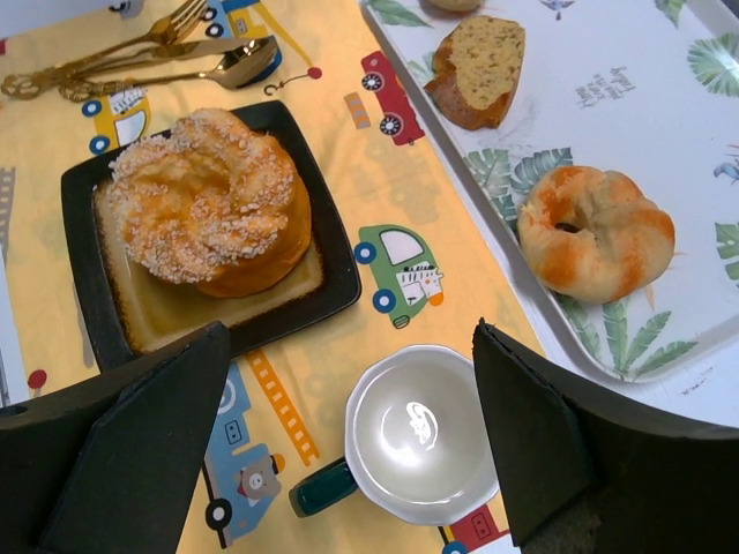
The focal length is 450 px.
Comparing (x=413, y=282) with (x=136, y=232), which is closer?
(x=136, y=232)

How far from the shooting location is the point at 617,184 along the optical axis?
329mm

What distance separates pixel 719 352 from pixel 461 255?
0.209 meters

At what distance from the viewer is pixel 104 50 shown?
42.6cm

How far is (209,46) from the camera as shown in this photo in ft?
1.398

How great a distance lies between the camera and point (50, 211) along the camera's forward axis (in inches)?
14.75

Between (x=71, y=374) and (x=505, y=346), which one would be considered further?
(x=71, y=374)

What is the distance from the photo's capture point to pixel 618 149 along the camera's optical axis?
1.274 feet

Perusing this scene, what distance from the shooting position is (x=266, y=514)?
30.7cm

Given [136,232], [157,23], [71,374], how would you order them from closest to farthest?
[136,232] < [71,374] < [157,23]

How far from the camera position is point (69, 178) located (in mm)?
358

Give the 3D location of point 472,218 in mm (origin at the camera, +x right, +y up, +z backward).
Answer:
(85, 54, -375)

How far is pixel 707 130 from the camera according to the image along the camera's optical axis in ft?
1.296

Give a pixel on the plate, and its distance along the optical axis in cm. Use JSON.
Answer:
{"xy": [335, 289], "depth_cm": 33.1}

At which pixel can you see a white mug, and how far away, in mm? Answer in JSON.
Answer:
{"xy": [422, 433], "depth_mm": 312}

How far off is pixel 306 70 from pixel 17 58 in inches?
10.79

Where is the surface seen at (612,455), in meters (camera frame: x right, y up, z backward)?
(0.036, -0.025, -0.066)

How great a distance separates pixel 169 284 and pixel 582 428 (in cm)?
33.5

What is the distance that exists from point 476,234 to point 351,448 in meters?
0.215
